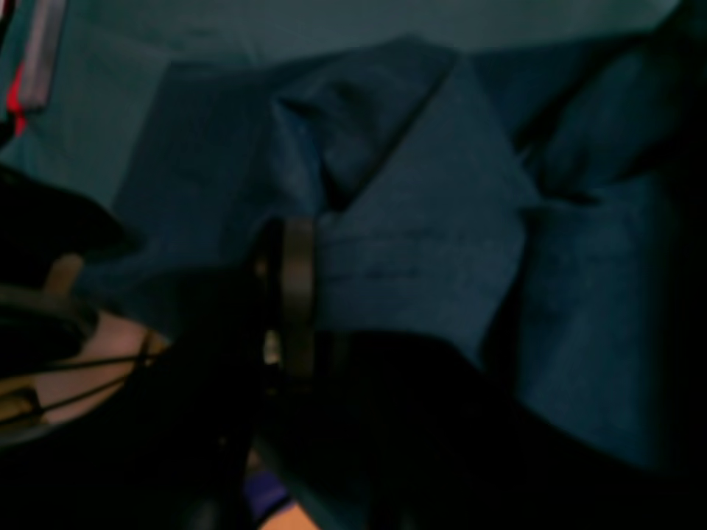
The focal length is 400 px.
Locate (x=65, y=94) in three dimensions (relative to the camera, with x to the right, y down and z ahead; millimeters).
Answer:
(-273, -162, 356)

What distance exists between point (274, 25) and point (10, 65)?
1.471 ft

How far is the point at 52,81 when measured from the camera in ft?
1.239

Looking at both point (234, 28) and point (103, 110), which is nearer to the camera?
point (234, 28)

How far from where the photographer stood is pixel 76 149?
33.2 cm

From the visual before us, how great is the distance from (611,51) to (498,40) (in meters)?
0.034

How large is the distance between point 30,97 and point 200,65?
304 mm

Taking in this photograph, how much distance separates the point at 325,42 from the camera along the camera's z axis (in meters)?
0.183

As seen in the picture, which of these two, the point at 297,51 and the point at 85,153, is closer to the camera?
the point at 297,51

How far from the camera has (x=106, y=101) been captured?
306 mm

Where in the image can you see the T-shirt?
[415, 243]

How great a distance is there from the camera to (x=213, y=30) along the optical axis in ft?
0.758

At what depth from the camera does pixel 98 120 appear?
0.312 m

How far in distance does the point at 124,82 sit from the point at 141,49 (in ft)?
0.096

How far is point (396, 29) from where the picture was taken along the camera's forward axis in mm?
164

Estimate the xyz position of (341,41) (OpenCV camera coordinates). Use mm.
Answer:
(-6, -99, 178)

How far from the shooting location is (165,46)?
0.854 feet
